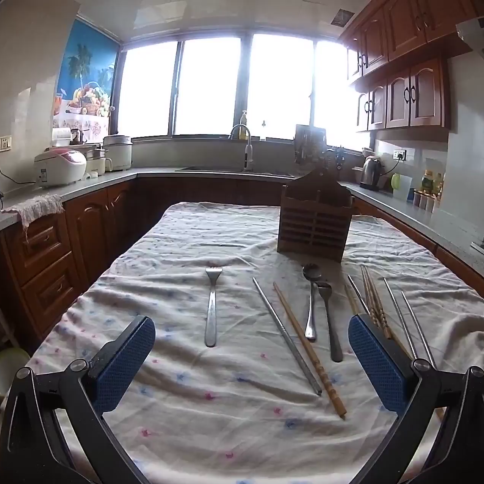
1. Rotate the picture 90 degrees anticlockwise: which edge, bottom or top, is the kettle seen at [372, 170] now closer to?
top
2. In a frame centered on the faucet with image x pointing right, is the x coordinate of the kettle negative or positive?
positive
